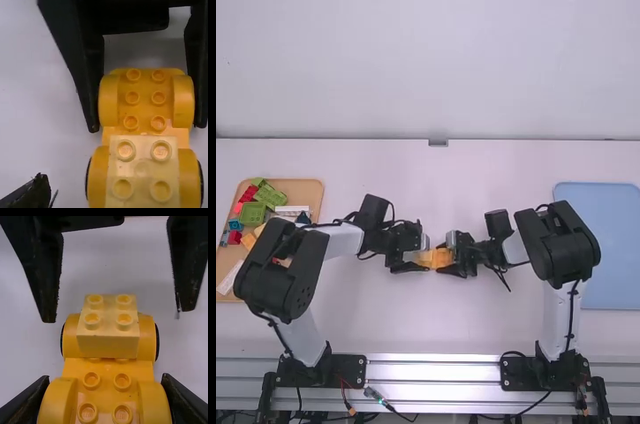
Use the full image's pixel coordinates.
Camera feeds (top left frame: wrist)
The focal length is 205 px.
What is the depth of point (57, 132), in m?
0.15
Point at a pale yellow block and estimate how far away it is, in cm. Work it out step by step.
Location: (143, 185)
Edges: (107, 185), (179, 185)
Span in pixels = 179 - 107 = 72 px
Physical span ≈ 3.3 cm
Depth = focal length * physical span / span in pixels = 205 * 3.3 / 72 = 9.4 cm
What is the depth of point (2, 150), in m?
0.14
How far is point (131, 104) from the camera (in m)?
0.12
